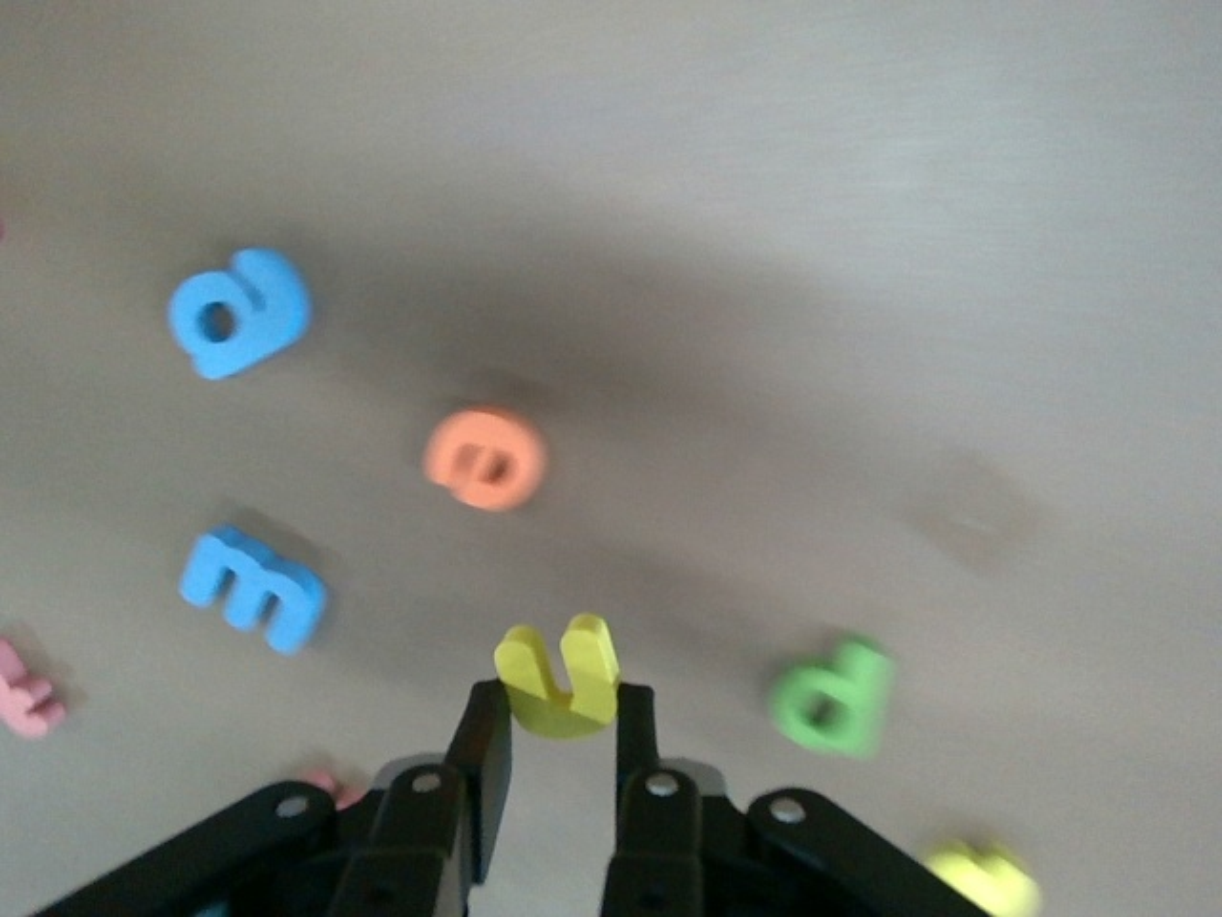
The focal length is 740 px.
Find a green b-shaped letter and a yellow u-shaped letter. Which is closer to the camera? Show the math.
Green b-shaped letter: at (835, 694), depth ≈ 19.2 cm
Yellow u-shaped letter: at (562, 713), depth ≈ 14.9 cm
Comparison: 14.9 < 19.2
Closer: yellow u-shaped letter
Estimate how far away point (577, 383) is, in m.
0.18
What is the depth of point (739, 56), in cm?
15.7
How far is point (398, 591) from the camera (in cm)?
20.7
